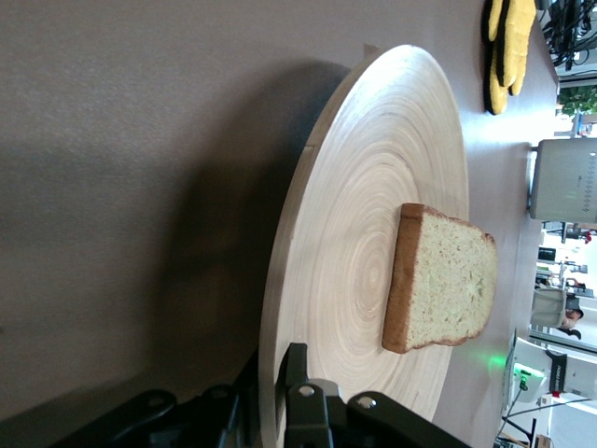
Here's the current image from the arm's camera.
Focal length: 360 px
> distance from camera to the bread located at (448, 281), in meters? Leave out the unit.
0.304
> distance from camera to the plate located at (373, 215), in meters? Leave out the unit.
0.249
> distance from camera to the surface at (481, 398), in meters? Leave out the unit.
0.823
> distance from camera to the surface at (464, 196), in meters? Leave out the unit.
0.336
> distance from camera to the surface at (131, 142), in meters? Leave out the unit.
0.122
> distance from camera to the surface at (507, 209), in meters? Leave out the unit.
0.832
